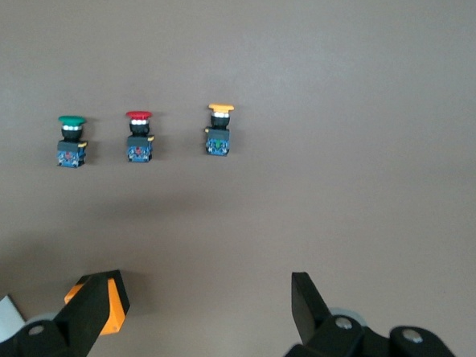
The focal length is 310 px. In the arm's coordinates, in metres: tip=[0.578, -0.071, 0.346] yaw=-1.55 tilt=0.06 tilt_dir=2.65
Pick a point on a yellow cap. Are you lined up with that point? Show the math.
Yellow cap: pixel (223, 108)
Going straight down, the gripper lands at: (218, 164)
Error right in the picture ≈ 0.009 m
Error up in the picture ≈ 0.091 m
Picture right, in the arm's axes = (cos(yaw), sin(yaw)) = (cos(-1.55), sin(-1.55)) = (0.021, -1.000)
Picture up, in the arm's axes = (-sin(yaw), cos(yaw)) = (1.000, 0.021)
Move = error right × picture right + error up × picture up = 0.009 × (0.021, -1.000) + 0.091 × (1.000, 0.021) = (0.091, -0.007) m
New position = tip + move = (0.578, -0.071) + (0.091, -0.007) = (0.669, -0.078) m
Length of the move = √(0.091² + (-0.007)²) = 0.091 m
Lined up (within 0.02 m)? 0.091 ≥ 0.02, so no
